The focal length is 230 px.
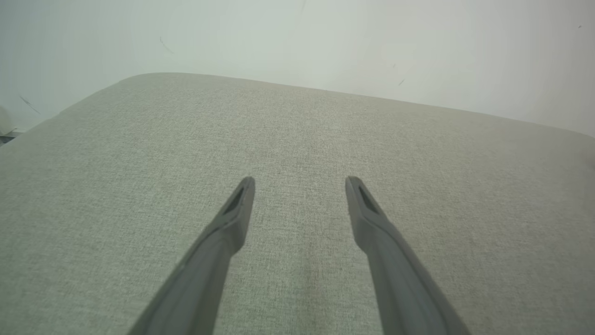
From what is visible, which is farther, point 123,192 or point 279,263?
point 123,192

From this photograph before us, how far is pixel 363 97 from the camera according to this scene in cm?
40.3

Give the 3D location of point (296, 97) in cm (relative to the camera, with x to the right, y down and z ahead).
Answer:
(-0.2, -13.0, 36.2)

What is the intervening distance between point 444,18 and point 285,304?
0.651 m

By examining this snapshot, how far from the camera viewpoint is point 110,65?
21.43 inches

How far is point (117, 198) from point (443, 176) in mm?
315

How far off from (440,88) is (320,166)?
542 mm

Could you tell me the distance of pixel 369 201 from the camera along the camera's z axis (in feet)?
0.290

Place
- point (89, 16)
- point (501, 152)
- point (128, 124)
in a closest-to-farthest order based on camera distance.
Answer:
point (128, 124)
point (501, 152)
point (89, 16)

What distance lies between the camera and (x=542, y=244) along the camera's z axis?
19.2cm

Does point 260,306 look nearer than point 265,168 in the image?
Yes

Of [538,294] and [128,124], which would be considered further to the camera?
[128,124]

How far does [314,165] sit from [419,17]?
50.0 cm

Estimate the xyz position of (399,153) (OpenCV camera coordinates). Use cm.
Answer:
(11.9, -2.8, 26.3)

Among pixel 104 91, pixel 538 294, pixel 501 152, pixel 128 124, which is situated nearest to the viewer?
pixel 538 294

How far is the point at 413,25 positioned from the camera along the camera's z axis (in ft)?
1.622

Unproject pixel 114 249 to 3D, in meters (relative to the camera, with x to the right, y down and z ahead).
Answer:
(-0.130, 0.051, 0.153)

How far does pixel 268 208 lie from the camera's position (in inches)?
7.43

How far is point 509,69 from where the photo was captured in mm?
543

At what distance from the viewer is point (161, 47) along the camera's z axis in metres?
0.522

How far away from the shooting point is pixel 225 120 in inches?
10.89

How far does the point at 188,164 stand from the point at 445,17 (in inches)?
24.38

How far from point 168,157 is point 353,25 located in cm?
49.7
